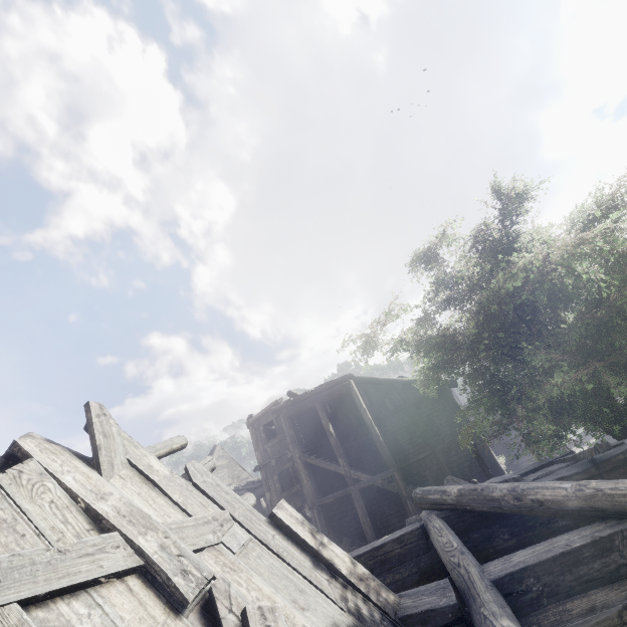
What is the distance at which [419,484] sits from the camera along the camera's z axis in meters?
18.2

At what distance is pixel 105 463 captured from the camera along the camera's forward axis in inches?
145

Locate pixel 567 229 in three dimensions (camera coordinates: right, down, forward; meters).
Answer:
(8.64, -2.78, 10.93)

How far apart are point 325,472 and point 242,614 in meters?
18.4

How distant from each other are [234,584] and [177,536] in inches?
28.7

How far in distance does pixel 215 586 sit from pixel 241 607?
288 mm

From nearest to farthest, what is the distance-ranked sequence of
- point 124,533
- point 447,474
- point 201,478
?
point 124,533, point 201,478, point 447,474

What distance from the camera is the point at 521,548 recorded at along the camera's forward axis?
5807 millimetres

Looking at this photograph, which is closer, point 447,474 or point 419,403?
point 447,474

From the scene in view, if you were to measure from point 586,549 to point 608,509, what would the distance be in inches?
25.6

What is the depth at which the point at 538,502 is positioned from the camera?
4.72 m

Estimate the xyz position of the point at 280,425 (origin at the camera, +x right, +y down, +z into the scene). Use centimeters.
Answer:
(-195, 688, 1936)

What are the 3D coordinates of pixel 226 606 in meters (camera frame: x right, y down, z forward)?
(-0.75, 2.55, 2.78)

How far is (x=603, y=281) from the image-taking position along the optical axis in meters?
9.54

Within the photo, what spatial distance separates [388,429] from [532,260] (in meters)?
15.3

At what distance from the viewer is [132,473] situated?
3836 millimetres

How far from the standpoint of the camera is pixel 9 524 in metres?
2.68

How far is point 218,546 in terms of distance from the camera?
11.3 feet

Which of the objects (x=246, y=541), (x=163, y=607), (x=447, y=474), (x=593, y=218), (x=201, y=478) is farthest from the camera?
(x=447, y=474)

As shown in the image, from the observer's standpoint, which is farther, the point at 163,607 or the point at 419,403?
the point at 419,403

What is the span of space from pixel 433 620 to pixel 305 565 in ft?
4.98

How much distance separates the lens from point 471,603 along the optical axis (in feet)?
11.5

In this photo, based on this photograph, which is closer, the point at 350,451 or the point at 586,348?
the point at 586,348
